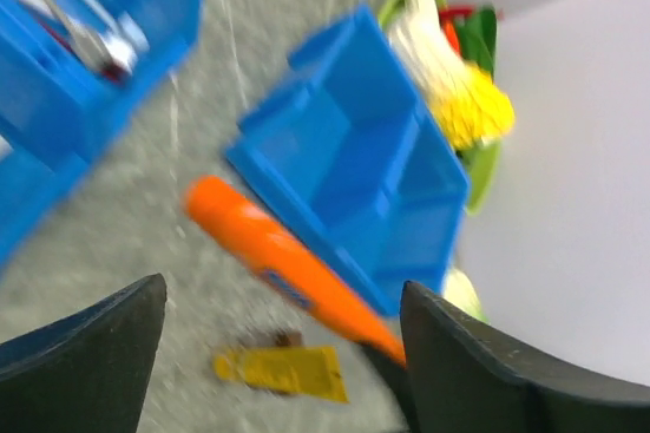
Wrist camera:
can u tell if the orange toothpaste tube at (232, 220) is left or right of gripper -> Left.
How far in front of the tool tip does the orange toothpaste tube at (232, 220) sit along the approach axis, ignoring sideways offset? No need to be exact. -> 3 in.
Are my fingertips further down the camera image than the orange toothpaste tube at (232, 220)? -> Yes.
